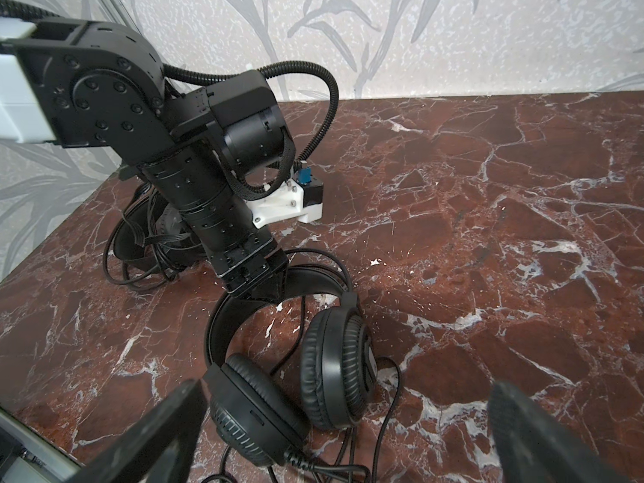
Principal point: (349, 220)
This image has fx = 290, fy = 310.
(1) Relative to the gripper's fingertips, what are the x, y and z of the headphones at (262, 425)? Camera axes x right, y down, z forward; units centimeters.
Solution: [-6.3, 10.1, 14.3]
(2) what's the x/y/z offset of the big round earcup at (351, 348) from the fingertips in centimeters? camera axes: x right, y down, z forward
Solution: [0.9, 4.7, 15.6]
